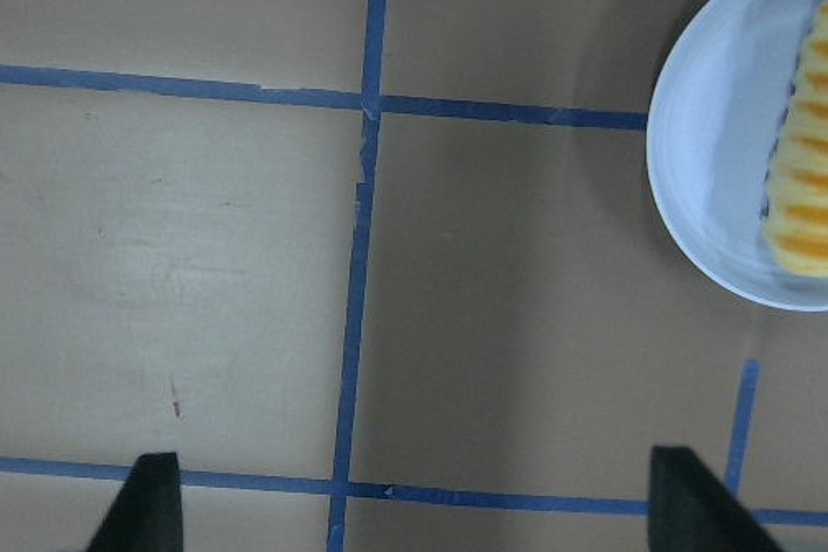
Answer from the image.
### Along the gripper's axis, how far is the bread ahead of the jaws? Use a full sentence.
The axial distance from the jaws to the bread is 10 in.

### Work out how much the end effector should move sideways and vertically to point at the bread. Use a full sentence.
To line the gripper up with the bread, it should move 9 in right and 2 in up.

